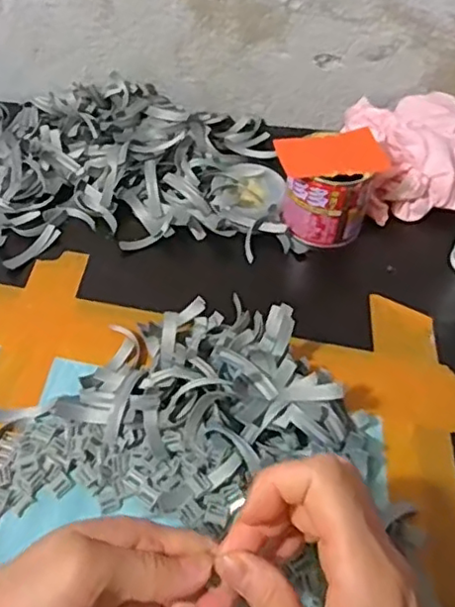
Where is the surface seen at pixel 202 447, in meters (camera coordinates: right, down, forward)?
(-0.018, 0.085, 0.392)

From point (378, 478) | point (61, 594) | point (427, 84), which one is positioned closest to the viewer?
point (61, 594)

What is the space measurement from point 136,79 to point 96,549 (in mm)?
461

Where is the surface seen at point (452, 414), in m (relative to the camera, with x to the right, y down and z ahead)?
(0.140, 0.066, 0.432)

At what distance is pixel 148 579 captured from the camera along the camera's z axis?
0.28m

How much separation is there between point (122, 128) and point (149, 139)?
28mm

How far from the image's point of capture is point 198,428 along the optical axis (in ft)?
1.30

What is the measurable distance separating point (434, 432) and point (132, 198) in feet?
0.94

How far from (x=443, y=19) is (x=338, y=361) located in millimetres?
314

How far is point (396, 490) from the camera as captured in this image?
1.316 ft

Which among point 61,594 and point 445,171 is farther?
point 445,171

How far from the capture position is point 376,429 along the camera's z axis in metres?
0.42

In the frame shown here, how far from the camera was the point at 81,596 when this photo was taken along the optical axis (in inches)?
10.28

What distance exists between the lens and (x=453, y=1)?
51.6cm

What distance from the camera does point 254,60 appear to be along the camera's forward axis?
0.57 metres

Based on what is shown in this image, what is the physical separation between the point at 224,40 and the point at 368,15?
0.13 metres

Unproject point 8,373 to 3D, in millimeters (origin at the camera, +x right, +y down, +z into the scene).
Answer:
(-155, 48, 420)

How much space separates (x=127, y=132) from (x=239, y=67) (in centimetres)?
13.2

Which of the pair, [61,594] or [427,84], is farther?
[427,84]

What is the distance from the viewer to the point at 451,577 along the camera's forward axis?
1.229ft

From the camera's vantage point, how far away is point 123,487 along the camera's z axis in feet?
1.24

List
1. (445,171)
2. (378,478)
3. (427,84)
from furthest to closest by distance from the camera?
(427,84) > (445,171) > (378,478)
